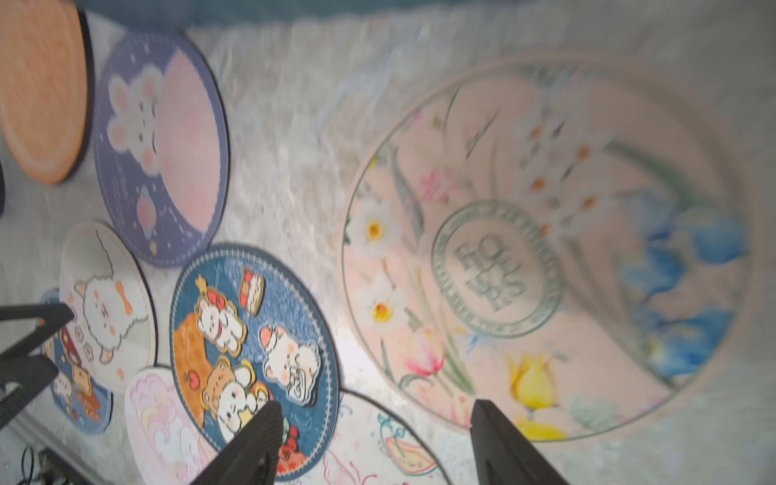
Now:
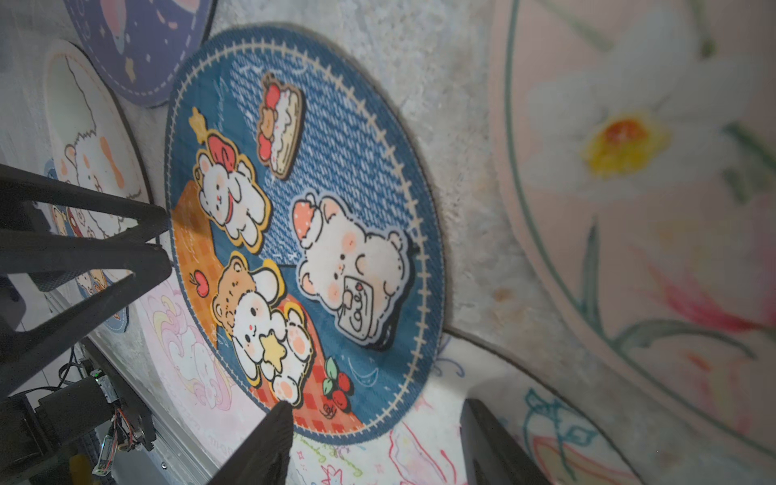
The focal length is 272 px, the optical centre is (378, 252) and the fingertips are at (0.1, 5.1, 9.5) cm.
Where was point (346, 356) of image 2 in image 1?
[294, 414]
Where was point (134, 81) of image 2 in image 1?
[155, 254]
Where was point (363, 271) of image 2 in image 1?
[299, 363]
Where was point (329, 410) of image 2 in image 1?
[286, 454]
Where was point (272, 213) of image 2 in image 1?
[247, 333]
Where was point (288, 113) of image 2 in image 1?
[256, 284]
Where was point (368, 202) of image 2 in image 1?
[298, 329]
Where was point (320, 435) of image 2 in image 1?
[281, 476]
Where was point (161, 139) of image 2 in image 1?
[171, 287]
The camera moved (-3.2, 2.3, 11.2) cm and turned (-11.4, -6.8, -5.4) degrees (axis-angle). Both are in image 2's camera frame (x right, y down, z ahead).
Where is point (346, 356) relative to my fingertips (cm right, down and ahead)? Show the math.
In image 1: (294, 414)
Lens distortion: small, but non-square pixels can throw off triangulation
Depth by eye ≈ 12.5 cm
Right of the camera ≈ -1.4 cm
Down from the camera ≈ 4.4 cm
From the fingertips = (right, down, depth) - fingertips = (-1.4, 4.4, 12.5) - (0.1, 5.1, 9.5) = (-1.5, -0.7, 3.0) cm
Would closing now pinch that exact spot? no
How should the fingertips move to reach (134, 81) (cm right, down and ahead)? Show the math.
In image 1: (155, 254)
Lens distortion: small, but non-square pixels can throw off triangulation
Depth by eye ≈ 15.9 cm
Right of the camera ≈ -14.3 cm
Down from the camera ≈ -9.4 cm
From the fingertips = (right, down, depth) - fingertips = (-14.3, -9.4, 15.9) - (0.1, 5.1, 9.5) = (-14.4, -14.5, 6.4) cm
Would closing now pinch that exact spot? no
